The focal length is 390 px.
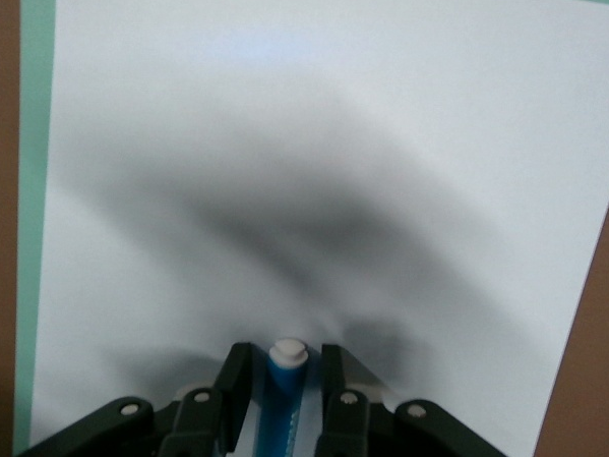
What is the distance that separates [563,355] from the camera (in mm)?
157

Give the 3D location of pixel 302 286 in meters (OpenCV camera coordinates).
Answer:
(-0.001, 0.023, 0.154)

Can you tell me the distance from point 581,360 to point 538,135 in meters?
0.09

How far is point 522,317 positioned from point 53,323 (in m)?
0.19

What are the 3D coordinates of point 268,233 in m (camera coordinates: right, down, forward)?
(-0.014, 0.002, 0.151)

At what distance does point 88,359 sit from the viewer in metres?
0.16

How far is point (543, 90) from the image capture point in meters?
0.14

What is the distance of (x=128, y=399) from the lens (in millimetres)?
112

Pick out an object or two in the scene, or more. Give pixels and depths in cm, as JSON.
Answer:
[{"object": "blue marker", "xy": [282, 404], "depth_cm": 15.0}]

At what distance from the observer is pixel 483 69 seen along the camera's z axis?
0.14 m

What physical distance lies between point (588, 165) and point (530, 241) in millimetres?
35

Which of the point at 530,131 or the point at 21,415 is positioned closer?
the point at 530,131

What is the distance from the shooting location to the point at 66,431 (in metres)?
0.10

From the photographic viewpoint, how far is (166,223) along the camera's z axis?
0.15 metres

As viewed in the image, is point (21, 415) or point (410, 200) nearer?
point (410, 200)

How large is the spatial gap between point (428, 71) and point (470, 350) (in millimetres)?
109

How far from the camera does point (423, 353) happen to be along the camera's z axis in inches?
6.20
